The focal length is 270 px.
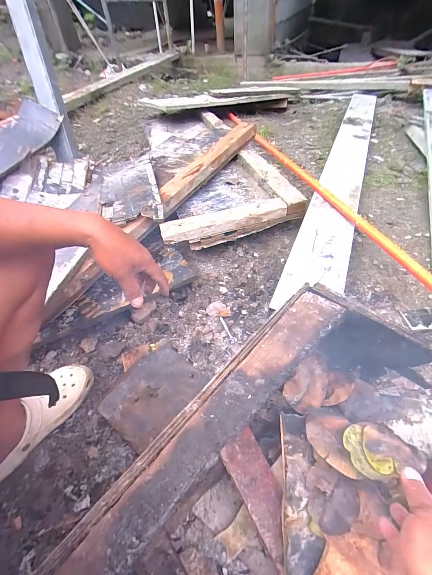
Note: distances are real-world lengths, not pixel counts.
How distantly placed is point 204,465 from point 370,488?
26.2cm

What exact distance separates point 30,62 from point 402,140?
200.2 cm

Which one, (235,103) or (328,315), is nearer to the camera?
(328,315)

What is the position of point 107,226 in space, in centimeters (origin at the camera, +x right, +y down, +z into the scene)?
(-15.6, -8.8, 38.4)

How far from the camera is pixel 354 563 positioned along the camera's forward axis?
362 mm

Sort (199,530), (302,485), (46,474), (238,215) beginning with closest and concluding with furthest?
(302,485), (199,530), (46,474), (238,215)

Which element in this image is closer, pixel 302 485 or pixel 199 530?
pixel 302 485

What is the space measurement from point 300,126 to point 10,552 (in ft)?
7.261

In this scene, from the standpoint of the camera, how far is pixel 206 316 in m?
0.794

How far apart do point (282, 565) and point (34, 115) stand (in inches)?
69.17

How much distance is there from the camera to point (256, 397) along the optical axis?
33.5 centimetres

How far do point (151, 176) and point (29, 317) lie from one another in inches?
30.20

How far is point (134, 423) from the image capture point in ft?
1.811

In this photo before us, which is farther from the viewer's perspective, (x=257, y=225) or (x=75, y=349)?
(x=257, y=225)

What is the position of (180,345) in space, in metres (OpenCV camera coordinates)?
(-0.099, 0.159, 0.740)

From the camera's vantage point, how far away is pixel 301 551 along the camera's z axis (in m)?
0.389

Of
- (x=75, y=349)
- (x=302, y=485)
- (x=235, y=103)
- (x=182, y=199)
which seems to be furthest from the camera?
(x=235, y=103)

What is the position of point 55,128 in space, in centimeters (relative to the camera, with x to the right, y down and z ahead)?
(-76.4, -76.0, 127.5)

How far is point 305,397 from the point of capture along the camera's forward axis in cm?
47.5

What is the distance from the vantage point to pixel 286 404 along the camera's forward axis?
478 millimetres

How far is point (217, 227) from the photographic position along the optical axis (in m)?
0.857

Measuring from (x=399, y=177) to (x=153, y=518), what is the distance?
1.509m

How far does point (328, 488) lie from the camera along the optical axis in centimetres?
40.2
